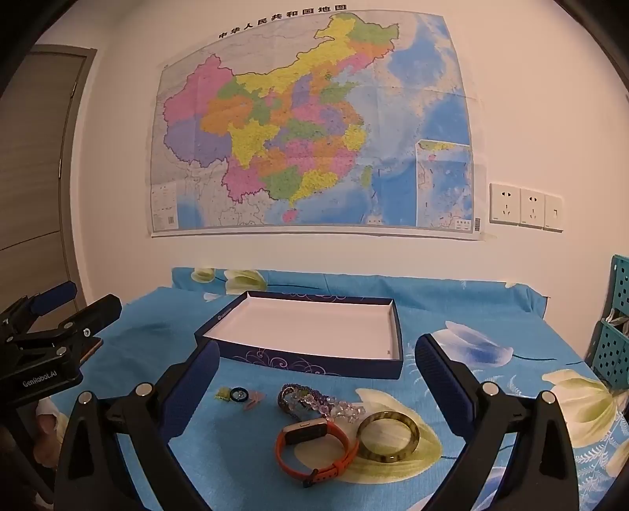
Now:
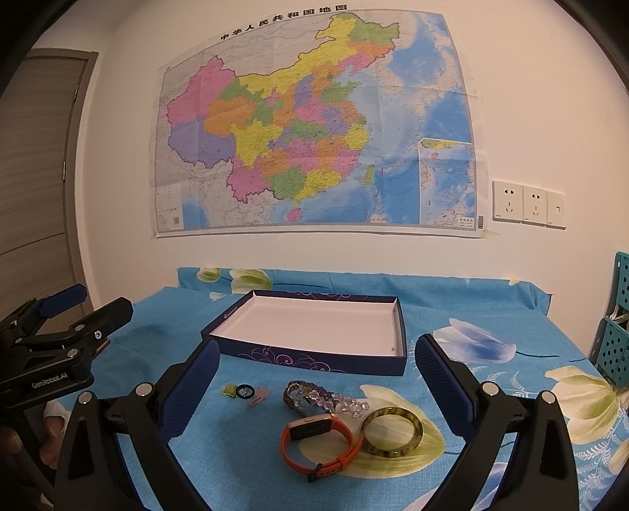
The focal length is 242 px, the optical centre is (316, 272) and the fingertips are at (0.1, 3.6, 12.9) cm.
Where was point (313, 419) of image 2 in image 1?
[308, 424]
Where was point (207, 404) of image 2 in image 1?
[202, 407]
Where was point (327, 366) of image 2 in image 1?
[322, 369]
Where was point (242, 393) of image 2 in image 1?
[236, 396]
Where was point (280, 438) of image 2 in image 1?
[275, 442]
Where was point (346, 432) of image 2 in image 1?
[342, 436]
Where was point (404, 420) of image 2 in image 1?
[400, 424]
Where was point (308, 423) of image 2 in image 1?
[303, 427]
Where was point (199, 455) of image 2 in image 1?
[192, 460]
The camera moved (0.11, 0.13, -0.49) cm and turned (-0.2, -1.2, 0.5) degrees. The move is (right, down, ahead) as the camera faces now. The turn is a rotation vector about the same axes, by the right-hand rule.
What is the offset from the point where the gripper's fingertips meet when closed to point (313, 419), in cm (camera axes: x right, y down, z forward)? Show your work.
In image 1: (308, 424)
Lens distortion: too large to triangulate
Estimated depth ≈ 19.4 cm
Right of the camera ≈ -0.3 cm
Down from the camera ≈ 13.7 cm
From the fingertips = (right, down, depth) − fingertips = (-0.3, 13.7, 19.4) − (0.1, 3.6, 12.9) = (-0.4, 10.1, 6.5) cm
Is that point where the fingertips would close? no
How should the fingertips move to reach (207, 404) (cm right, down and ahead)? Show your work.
In image 1: (202, 407)
Lens distortion: too large to triangulate
Estimated depth ≈ 23.2 cm
Right of the camera ≈ -12.7 cm
Down from the camera ≈ 15.6 cm
From the fingertips = (right, down, depth) − fingertips = (-12.7, 15.6, 23.2) − (0.1, 3.6, 12.9) = (-12.8, 12.0, 10.3) cm
Is that point where the fingertips would close? no
